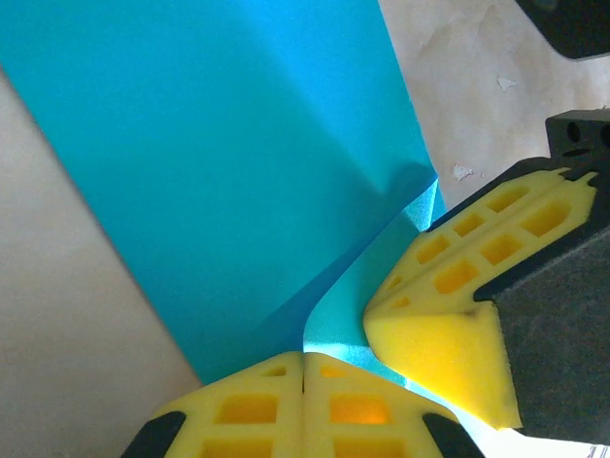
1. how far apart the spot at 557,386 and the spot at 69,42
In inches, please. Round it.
~5 inches
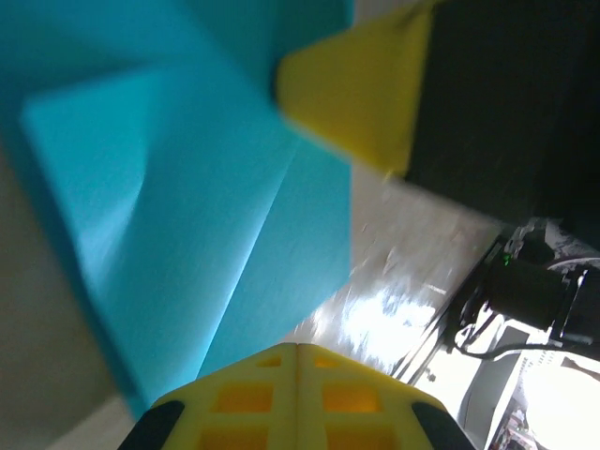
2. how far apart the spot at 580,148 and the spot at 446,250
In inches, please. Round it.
~7 inches
